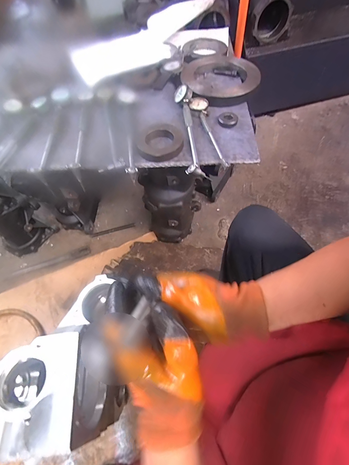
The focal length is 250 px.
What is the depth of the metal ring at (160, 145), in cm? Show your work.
Endpoints: (136, 143), (183, 143)
Actual size: about 11.9 cm
Size in pixels = 183 - 136 = 47 px
Distance = focal length * actual size / size in pixels = 250 * 11.9 / 47 = 63.3 cm
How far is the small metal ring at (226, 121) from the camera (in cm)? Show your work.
Endpoints: (217, 119), (238, 119)
Actual size: about 5.6 cm
Size in pixels = 238 - 217 = 21 px
Distance = focal length * actual size / size in pixels = 250 * 5.6 / 21 = 66.7 cm
